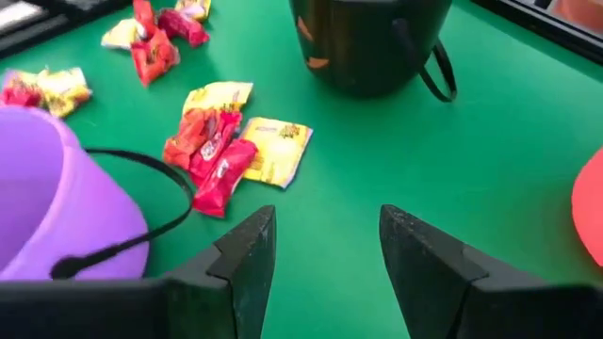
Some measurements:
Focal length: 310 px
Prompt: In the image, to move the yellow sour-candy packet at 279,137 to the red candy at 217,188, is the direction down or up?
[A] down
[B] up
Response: [A]

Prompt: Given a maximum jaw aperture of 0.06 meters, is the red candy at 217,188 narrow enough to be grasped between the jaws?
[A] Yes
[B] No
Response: [A]

